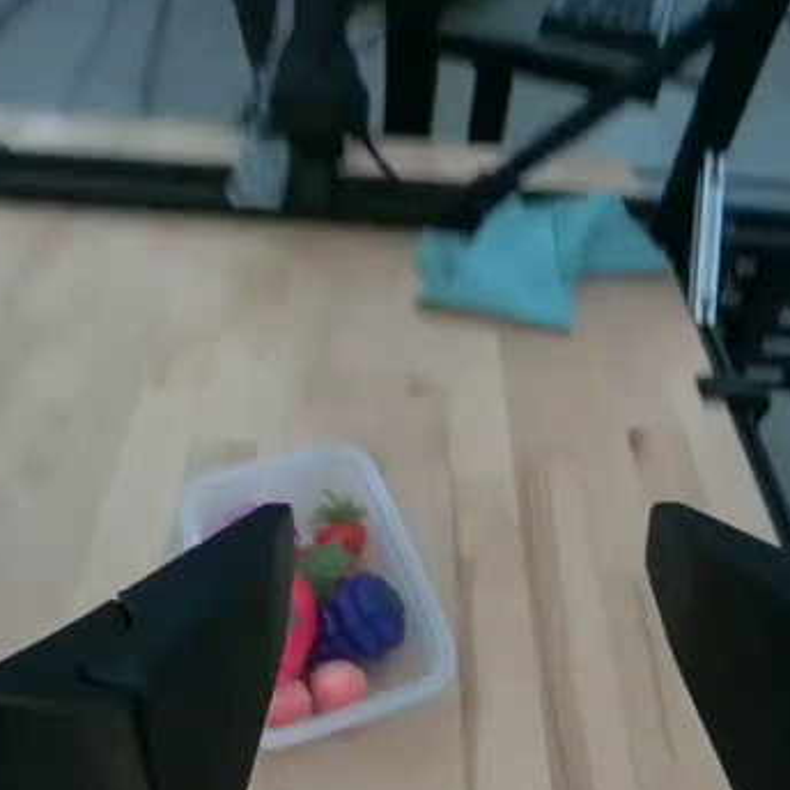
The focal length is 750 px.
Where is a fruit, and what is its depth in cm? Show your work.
Location: (361, 623)
Opposite edges: (357, 662), (361, 575)
Apparent span = sqrt((361 - 357)^2 + (662 - 575)^2) = 87 px
True span: about 4.7 cm
Distance from the camera = focal length * true span / apparent span = 750 * 4.7 / 87 = 40.5 cm
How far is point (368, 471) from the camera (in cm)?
46.9
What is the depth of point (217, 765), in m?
0.076
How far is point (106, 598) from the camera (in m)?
0.444
